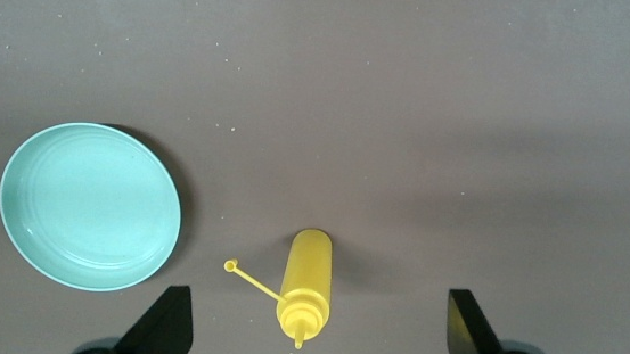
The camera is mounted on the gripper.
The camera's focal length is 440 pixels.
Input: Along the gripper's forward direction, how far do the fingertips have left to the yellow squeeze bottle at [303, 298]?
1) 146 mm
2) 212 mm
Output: 2
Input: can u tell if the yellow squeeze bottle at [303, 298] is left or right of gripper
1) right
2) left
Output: 2
